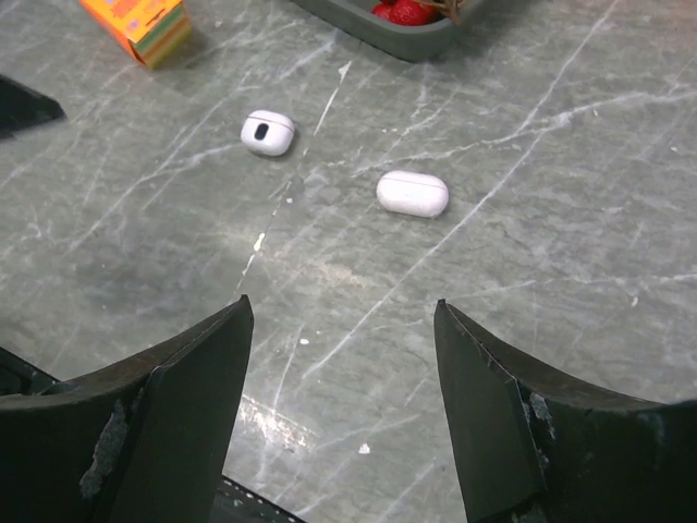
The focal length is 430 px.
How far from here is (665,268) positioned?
0.368m

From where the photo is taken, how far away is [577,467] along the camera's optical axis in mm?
56

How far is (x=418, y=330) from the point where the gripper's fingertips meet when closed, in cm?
24.6

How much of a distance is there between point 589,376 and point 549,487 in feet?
1.115

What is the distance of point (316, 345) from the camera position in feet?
1.289

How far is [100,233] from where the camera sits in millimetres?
458

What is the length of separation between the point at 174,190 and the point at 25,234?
0.180 m

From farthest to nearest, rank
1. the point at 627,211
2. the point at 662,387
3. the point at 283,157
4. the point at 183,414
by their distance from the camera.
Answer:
the point at 283,157, the point at 627,211, the point at 662,387, the point at 183,414

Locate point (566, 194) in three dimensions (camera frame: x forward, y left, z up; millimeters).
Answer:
(398, -197, 60)

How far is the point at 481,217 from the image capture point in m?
0.404

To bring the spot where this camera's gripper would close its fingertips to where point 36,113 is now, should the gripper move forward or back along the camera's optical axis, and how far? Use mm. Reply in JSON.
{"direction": "forward", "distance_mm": 116}

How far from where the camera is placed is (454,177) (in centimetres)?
41.8

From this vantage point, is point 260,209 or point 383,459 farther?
point 260,209

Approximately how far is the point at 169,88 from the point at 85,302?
0.259 meters

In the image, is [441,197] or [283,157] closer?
[441,197]

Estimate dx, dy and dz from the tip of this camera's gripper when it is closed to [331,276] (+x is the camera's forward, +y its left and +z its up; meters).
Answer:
(0.259, 0.018, 0.002)

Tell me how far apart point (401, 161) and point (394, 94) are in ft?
0.264

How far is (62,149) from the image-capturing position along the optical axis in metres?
0.497

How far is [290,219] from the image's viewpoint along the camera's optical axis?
431 mm

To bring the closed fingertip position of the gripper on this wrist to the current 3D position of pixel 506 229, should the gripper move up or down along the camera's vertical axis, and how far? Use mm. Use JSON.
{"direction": "up", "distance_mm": 46}

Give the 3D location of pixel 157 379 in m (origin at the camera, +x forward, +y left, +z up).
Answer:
(0.082, 0.038, -0.023)

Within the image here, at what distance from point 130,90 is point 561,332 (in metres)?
0.537

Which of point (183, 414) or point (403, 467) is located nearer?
point (183, 414)

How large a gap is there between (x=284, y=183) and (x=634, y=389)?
0.366m

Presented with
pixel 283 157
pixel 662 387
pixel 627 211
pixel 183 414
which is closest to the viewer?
pixel 183 414

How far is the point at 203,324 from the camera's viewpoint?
12.3 cm

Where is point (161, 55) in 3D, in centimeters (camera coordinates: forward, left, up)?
(50.0, 22.9, 24.0)
